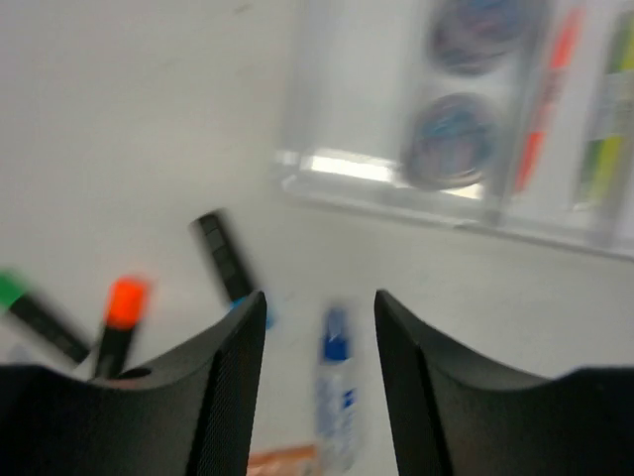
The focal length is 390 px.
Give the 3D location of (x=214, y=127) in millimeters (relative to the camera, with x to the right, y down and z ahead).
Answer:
(-89, -94, 314)

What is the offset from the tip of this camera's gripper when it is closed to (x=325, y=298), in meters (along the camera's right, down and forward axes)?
(0.002, 0.027, 0.173)

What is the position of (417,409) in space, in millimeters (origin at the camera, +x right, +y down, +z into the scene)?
(20, 36, 84)

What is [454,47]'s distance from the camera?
0.833 ft

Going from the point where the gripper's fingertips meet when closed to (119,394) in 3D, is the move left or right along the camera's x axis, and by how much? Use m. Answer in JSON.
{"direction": "left", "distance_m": 0.022}

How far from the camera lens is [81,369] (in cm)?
33.9

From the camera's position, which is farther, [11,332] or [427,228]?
[11,332]

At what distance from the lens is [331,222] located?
31.6cm

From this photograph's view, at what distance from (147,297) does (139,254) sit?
0.04 metres

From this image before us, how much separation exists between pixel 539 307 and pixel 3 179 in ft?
1.51

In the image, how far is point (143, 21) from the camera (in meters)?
0.31

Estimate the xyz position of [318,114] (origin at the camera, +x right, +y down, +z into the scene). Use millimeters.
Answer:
(-5, -102, 307)

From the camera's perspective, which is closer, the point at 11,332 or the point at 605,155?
the point at 605,155

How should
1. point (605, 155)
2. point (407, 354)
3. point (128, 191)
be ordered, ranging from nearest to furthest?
1. point (407, 354)
2. point (605, 155)
3. point (128, 191)

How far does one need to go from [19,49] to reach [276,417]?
0.38 m

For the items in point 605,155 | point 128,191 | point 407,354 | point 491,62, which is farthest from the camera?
point 128,191

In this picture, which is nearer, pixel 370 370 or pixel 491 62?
pixel 491 62

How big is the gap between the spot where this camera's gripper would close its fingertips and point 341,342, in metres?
0.17

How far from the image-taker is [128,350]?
330 millimetres

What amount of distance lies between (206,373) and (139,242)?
285 millimetres

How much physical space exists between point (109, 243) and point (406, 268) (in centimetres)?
25.0

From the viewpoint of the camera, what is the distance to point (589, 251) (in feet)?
1.00

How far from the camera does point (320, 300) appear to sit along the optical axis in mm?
322

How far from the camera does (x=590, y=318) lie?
31.1 centimetres

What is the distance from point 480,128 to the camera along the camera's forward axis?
25.4 cm

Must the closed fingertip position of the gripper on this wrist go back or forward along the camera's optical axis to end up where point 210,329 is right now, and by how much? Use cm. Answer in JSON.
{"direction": "back", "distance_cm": 4.4}

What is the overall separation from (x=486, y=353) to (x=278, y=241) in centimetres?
19.4
